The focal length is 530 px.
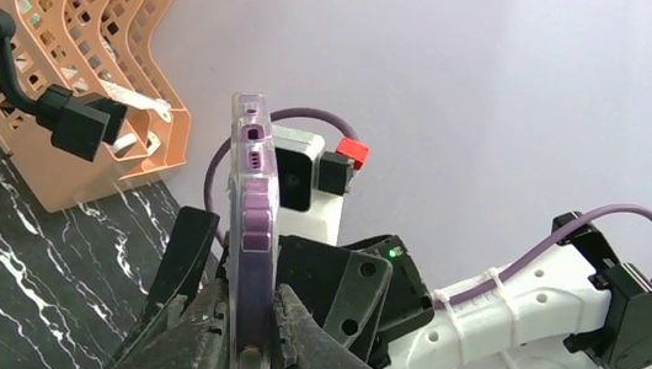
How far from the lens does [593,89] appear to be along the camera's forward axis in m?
0.77

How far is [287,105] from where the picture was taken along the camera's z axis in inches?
31.34

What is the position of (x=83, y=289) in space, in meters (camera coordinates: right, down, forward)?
(-0.220, 0.095, 0.452)

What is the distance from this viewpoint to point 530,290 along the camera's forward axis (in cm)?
41.7

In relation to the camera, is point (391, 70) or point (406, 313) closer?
point (406, 313)

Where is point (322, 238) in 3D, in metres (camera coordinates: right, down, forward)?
(-0.002, 0.031, 0.306)

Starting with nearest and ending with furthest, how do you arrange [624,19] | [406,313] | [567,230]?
1. [406,313]
2. [567,230]
3. [624,19]

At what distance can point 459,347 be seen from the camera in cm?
40.9

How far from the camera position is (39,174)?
1.539ft

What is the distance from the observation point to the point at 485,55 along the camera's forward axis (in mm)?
776

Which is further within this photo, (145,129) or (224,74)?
(224,74)

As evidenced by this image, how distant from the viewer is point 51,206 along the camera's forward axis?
473mm

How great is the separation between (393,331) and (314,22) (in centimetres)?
53.6

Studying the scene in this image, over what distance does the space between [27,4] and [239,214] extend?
55.0 cm

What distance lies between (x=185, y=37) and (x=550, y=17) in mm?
504

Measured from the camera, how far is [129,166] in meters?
0.52

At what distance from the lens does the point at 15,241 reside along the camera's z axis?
0.41 meters

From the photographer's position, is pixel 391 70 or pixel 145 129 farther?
pixel 391 70

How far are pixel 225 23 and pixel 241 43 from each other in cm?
3.7

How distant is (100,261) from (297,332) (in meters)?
0.46

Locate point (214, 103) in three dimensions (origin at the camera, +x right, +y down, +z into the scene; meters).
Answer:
(-0.169, -0.120, 0.799)

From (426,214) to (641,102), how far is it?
31.1cm

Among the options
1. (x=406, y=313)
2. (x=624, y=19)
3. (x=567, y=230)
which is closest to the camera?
(x=406, y=313)
